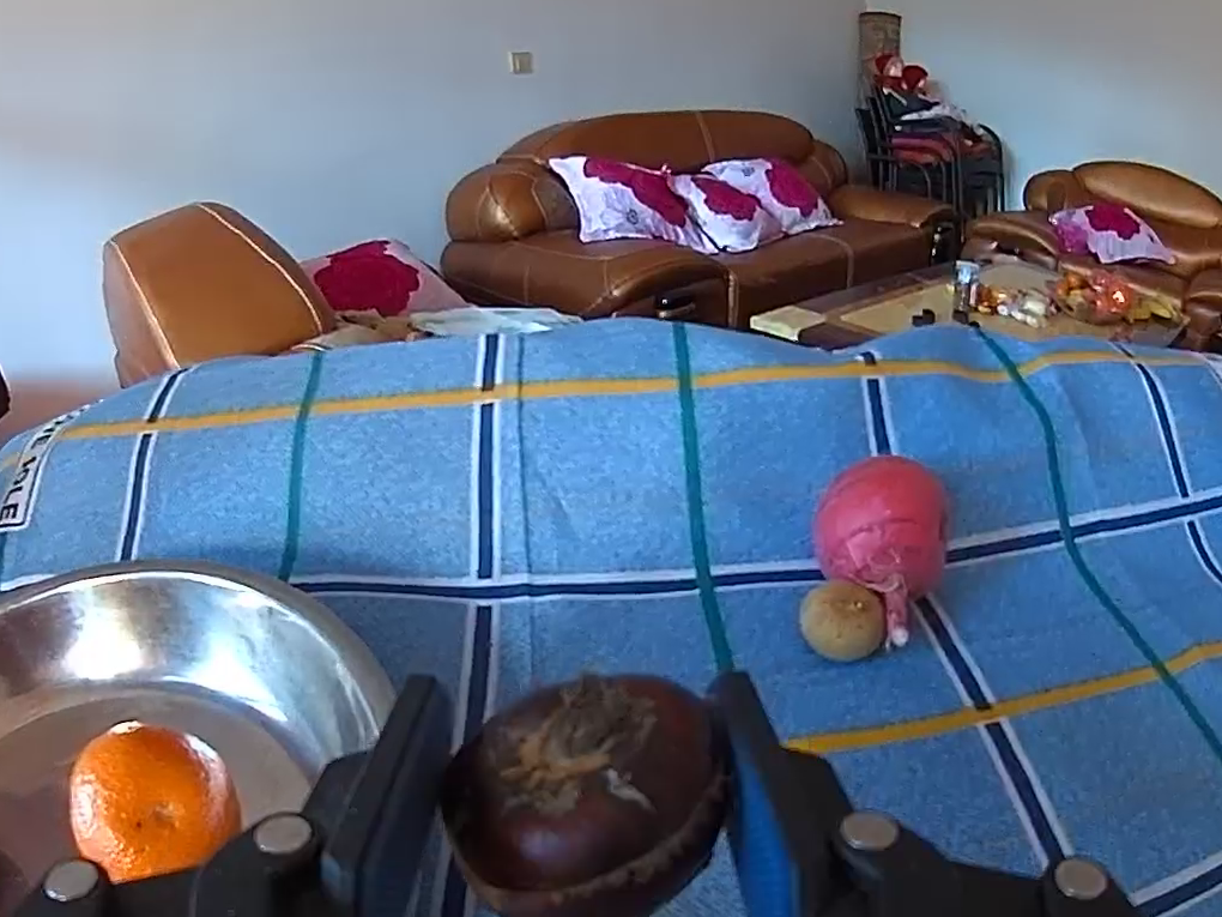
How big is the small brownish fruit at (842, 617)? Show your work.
True span ~ 2.5 cm
Edge pixels: (842, 580), (842, 661)
Apparent span = 661 - 580 = 81 px
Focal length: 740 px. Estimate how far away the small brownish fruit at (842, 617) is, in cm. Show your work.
Depth = focal length * true span / apparent span = 740 * 2.5 / 81 = 22.8 cm
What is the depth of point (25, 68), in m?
1.41
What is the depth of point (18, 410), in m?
1.80
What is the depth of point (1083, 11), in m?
2.45
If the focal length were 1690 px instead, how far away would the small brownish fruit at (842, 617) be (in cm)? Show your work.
Depth = focal length * true span / apparent span = 1690 * 2.5 / 81 = 52.2 cm
